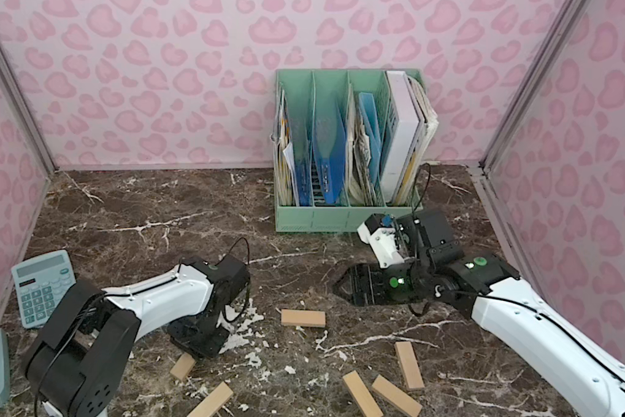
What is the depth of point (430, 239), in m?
0.628
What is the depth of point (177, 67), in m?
1.057
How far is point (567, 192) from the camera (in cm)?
98.8
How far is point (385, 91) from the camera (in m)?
1.015
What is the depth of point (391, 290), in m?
0.705
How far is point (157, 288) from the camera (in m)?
0.586
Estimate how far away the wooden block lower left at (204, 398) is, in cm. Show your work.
Real span ~ 8.7 cm
Edges: (186, 416), (221, 380)
Span in pixels = sqrt((221 - 186)**2 + (416 - 380)**2) = 50 px
Focal length ~ 460 px
Distance = focal length * real span / span in pixels = 460 * 8.7 / 50 = 80.0 cm
